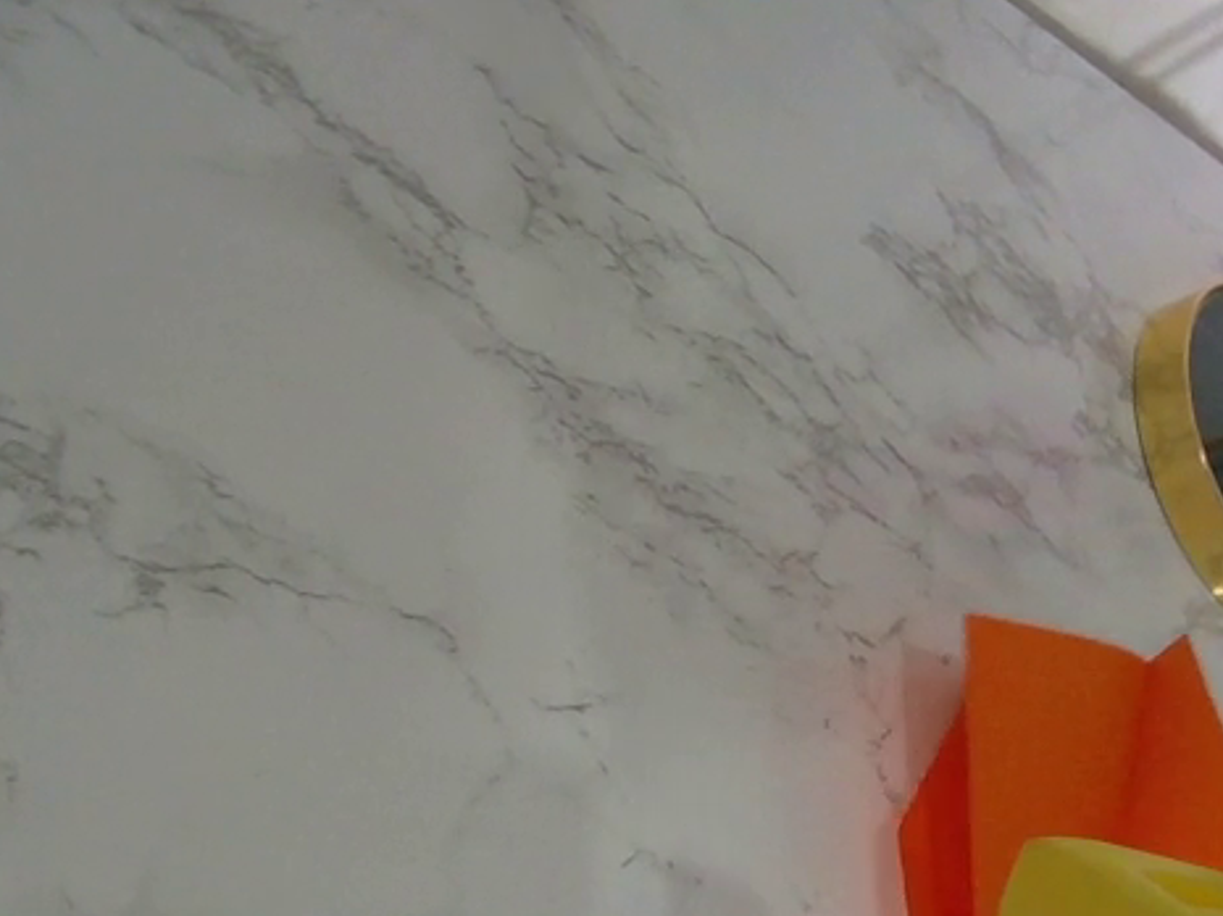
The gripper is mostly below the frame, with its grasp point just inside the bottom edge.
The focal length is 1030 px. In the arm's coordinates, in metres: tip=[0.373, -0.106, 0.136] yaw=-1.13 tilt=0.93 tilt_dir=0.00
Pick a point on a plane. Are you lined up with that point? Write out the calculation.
Plane: at (1040, 806)
Going straight down, the gripper lands at: (166, 880)
Offset right in the image ≈ 0.228 m
Offset up in the image ≈ 0.022 m
Image right, in the arm's axes = (cos(yaw), sin(yaw)) = (cos(-1.13), sin(-1.13)) = (0.427, -0.904)
Image up, in the arm's axes = (-sin(yaw), cos(yaw)) = (0.904, 0.427)
Move = offset right × image right + offset up × image up = 0.228 × (0.427, -0.904) + 0.022 × (0.904, 0.427) = (0.117, -0.197) m
Goal = tip + move = (0.373, -0.106) + (0.117, -0.197) = (0.490, -0.303) m
Distance to move = √(0.117² + (-0.197)²) = 0.229 m
Lined up (within 0.02 m)? 0.229 ≥ 0.02, so no
